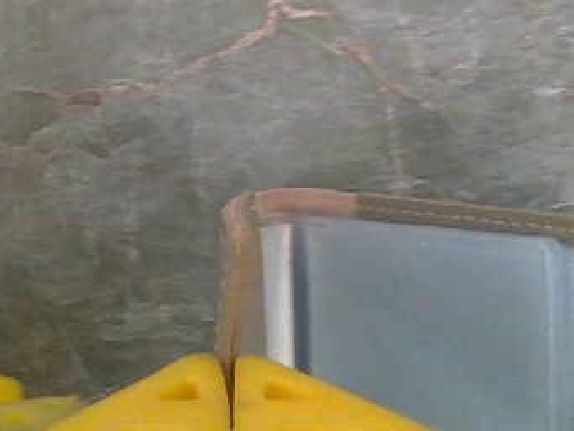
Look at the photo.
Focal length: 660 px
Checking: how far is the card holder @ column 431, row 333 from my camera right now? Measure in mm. 154
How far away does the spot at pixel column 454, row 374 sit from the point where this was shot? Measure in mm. 154
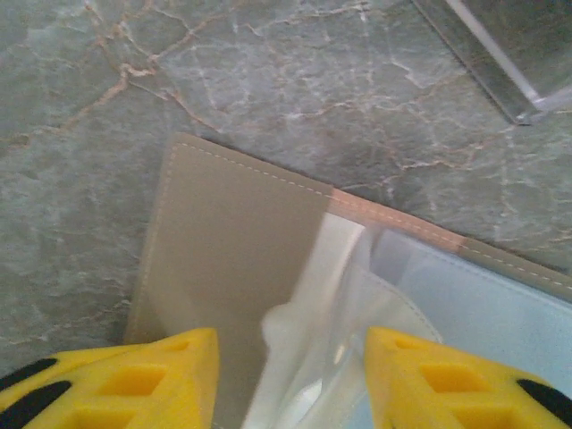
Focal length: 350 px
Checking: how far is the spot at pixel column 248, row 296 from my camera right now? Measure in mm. 129
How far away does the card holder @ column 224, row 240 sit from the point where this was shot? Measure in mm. 129
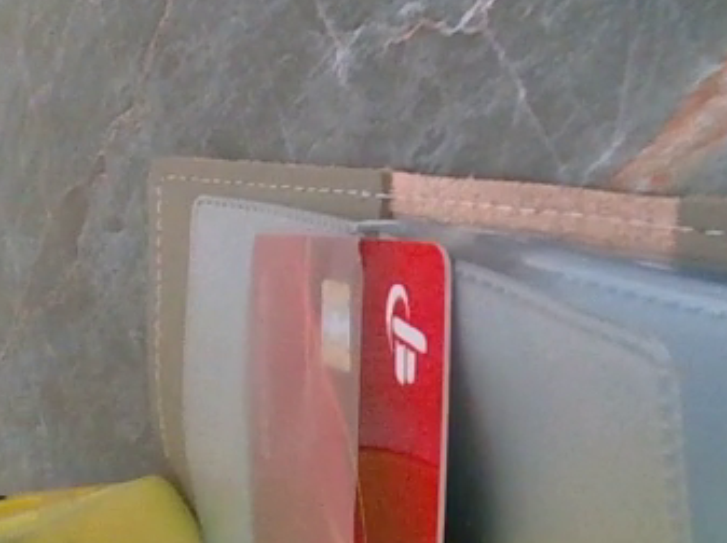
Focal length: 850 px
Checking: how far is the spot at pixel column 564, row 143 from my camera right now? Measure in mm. 90
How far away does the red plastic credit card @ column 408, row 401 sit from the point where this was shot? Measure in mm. 93
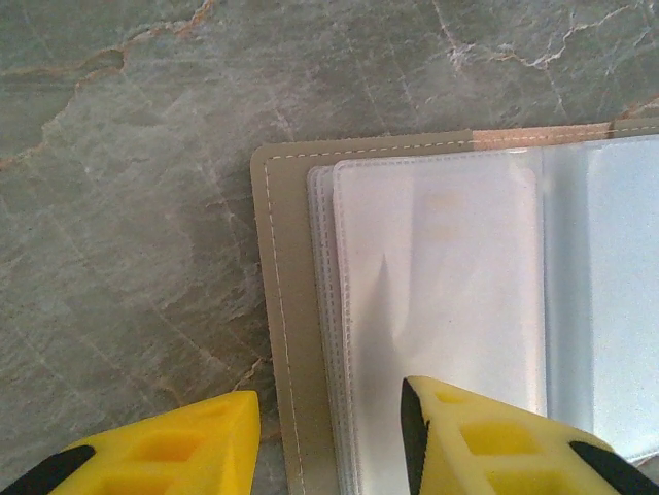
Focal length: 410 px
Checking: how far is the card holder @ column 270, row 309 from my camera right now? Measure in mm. 106
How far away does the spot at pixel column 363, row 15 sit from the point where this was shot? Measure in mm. 102
